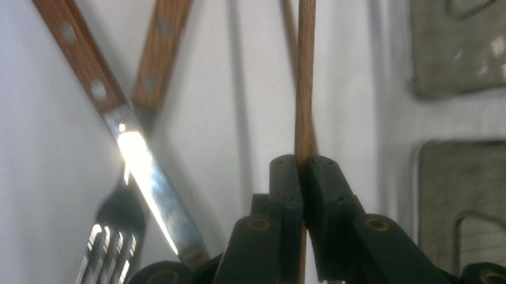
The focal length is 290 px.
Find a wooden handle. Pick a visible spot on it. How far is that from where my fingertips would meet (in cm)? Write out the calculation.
Where the fingertips would meet: pixel (298, 175), depth ≈ 11.2 cm
Wooden handle: pixel (98, 75), depth ≈ 12.6 cm
Forward = object depth − fingertip depth = 12.6 − 11.2 = 1.4 cm
Right of the fingertips ≈ -8.7 cm
Down from the fingertips ≈ -4.3 cm
Distance = √(forward² + right² + down²) = √(1.4² + (-8.7)² + (-4.3)²) = 9.8 cm
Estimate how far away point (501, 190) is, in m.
0.117
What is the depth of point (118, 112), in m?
0.130
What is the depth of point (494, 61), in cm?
11.4
